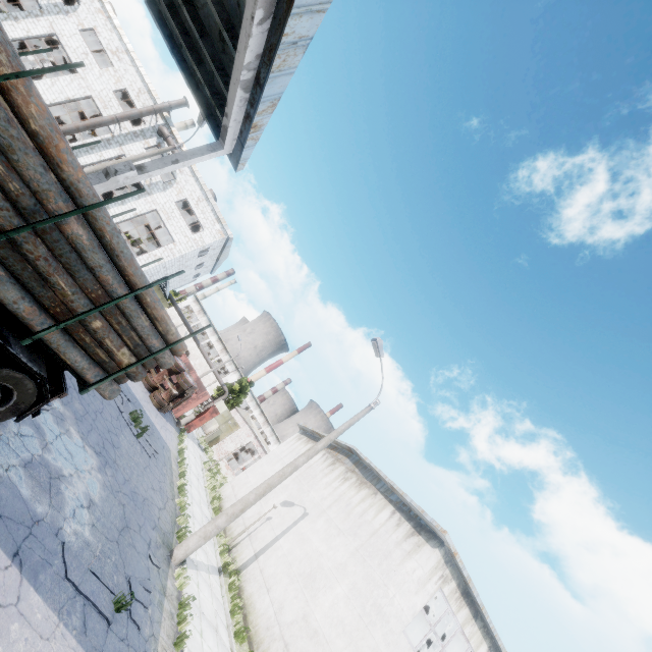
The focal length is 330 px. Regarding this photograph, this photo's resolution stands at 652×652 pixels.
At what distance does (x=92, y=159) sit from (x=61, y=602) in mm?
28582

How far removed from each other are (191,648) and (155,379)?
1738cm

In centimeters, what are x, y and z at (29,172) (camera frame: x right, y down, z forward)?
(-364, -188, 399)

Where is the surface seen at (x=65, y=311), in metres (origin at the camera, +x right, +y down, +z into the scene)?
(-4.22, -0.24, 5.29)

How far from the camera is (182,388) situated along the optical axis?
22500mm

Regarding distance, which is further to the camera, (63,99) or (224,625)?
(63,99)

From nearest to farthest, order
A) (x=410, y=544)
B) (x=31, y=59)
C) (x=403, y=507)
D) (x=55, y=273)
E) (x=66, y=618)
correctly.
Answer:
1. (x=55, y=273)
2. (x=66, y=618)
3. (x=410, y=544)
4. (x=403, y=507)
5. (x=31, y=59)

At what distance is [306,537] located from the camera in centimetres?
1623

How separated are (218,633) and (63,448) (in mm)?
7821

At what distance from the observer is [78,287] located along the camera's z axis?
5133 mm

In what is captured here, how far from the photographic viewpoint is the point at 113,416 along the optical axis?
12898 millimetres

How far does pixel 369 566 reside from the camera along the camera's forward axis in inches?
520

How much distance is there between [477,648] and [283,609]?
8.07 metres

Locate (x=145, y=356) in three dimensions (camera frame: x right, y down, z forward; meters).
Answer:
(-3.66, 0.61, 6.59)

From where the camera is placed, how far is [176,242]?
26.5 metres

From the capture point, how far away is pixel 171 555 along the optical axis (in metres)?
10.4

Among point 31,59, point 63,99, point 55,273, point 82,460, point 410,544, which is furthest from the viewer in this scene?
point 31,59

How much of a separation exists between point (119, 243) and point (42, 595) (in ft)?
18.3

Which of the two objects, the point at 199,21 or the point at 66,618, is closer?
the point at 66,618

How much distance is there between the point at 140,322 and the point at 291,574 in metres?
14.3

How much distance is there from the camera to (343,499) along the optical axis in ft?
57.3

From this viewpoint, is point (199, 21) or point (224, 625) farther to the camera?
point (224, 625)

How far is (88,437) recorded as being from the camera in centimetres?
969
